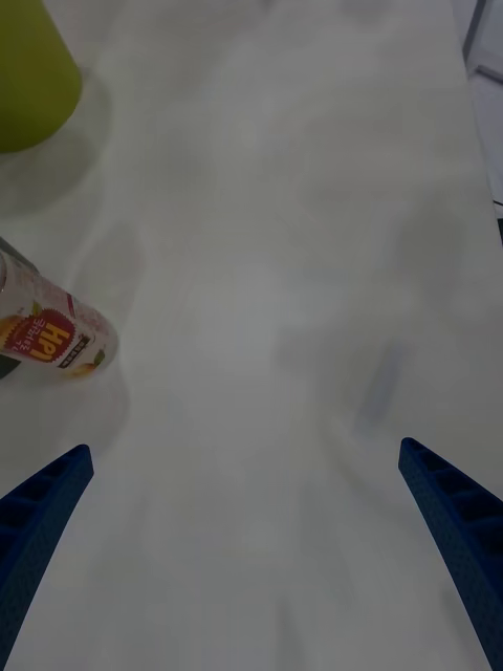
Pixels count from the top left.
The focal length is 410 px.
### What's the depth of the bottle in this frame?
The camera is 0.313 m from the bottle.

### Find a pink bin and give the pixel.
I can't find the pink bin in this picture.

